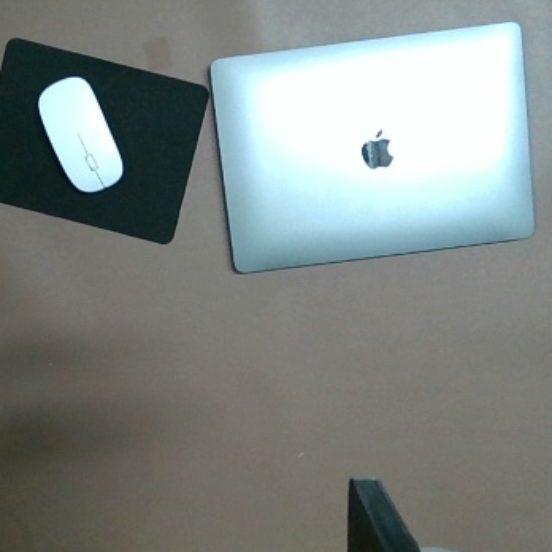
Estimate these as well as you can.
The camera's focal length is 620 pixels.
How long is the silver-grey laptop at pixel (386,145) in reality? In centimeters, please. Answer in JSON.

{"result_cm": 30.1}

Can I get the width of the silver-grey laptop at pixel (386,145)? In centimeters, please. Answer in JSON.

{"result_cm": 20.9}

